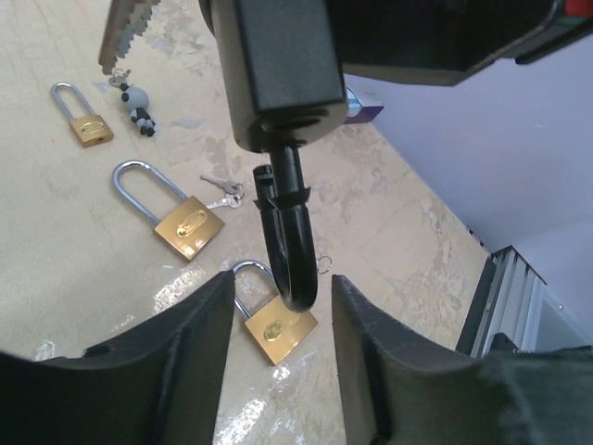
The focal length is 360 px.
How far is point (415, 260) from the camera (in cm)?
51.9
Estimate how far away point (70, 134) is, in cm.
34.6
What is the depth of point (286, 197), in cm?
9.9
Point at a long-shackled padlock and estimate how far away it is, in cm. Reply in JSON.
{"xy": [276, 328], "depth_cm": 35.1}
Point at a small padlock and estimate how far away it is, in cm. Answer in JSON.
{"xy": [190, 226], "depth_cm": 35.2}
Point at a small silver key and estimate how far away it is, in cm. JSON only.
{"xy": [232, 201], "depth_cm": 40.4}
